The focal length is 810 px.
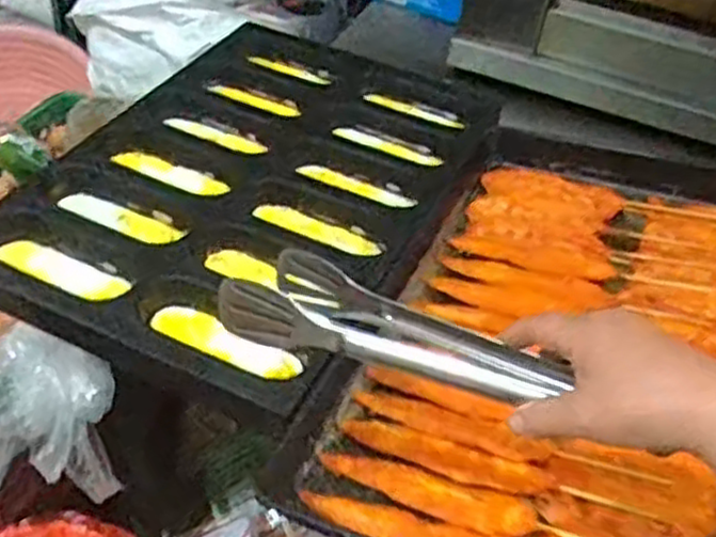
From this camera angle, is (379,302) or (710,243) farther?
(710,243)

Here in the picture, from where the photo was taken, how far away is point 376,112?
3.570 ft

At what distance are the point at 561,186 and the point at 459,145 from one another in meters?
0.139

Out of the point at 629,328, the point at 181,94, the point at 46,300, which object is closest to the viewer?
the point at 629,328

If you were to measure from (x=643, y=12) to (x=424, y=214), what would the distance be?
1.619 ft

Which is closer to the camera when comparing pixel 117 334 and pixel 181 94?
pixel 117 334

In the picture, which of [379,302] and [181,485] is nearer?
[379,302]

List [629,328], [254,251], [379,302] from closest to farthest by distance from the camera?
[629,328] < [379,302] < [254,251]

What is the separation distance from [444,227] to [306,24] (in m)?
0.841

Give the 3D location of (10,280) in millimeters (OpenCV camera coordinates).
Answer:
(-339, 12, 792)

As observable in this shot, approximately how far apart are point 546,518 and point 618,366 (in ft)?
1.007

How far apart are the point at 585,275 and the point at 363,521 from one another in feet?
1.236

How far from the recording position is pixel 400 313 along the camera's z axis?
537mm

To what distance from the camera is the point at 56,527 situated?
1.151 meters

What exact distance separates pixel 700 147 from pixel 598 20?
24.0cm

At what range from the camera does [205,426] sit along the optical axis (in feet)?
4.647

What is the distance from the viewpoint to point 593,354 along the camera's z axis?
41.9 centimetres

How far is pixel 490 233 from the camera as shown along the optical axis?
0.946 metres

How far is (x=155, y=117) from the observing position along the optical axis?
1019mm

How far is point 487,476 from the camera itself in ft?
2.276

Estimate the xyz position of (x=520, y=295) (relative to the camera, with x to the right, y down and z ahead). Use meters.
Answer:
(0.171, 0.028, 0.855)

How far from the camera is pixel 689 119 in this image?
3.964 ft

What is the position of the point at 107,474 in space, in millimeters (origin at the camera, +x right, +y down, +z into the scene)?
(-334, 274, 1076)
